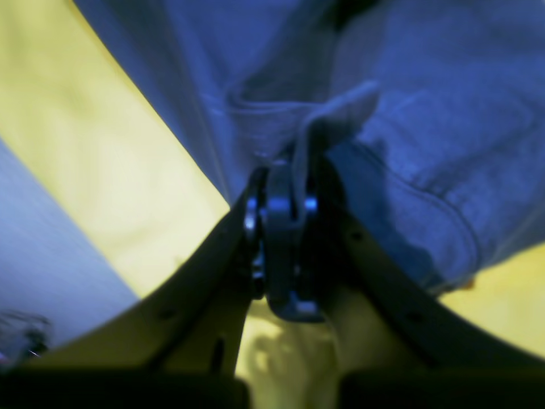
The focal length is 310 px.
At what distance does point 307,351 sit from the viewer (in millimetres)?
213

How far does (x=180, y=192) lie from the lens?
0.622 ft

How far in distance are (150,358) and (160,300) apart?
0.60 inches

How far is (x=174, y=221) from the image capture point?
0.645ft

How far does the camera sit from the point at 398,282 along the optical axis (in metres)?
0.066

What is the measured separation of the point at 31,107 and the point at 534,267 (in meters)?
0.306

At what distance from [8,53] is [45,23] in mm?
30

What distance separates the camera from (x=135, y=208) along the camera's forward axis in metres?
0.198

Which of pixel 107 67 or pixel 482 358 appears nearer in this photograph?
pixel 482 358

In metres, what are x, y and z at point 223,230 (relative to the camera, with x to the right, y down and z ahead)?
(-0.014, 0.007, 0.088)

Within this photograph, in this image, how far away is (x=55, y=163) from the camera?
19.9 cm

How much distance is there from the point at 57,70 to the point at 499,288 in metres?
0.283

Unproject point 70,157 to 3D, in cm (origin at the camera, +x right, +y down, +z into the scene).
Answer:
(-12.3, -2.9, 19.5)

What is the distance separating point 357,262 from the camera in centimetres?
7.2

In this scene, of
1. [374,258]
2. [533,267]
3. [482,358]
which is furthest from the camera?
[533,267]

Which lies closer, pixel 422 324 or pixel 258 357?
pixel 422 324

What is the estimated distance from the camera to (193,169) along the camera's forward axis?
0.183 m

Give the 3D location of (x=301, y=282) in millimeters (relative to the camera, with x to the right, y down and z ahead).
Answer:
(9, 24, 97)

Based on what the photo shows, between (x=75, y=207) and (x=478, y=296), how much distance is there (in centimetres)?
25.6

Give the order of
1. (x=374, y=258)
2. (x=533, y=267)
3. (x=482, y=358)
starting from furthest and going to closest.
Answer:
(x=533, y=267), (x=374, y=258), (x=482, y=358)

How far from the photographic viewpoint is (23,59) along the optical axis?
18.1 cm

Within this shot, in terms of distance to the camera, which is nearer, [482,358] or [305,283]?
[482,358]
